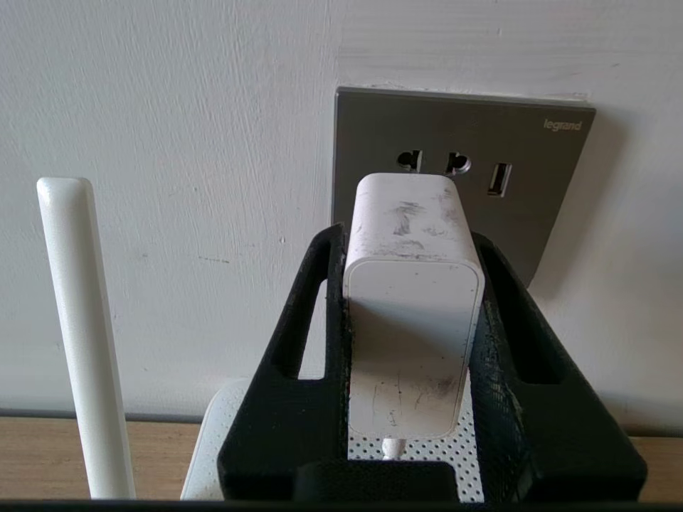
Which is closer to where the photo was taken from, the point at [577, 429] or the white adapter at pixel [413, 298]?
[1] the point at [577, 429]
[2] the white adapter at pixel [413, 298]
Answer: [1]
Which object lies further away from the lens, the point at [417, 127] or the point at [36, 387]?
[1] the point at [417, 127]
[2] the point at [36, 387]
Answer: [2]
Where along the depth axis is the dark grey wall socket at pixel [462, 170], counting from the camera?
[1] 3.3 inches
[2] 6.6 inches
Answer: [2]
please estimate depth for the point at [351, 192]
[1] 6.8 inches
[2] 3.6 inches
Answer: [1]
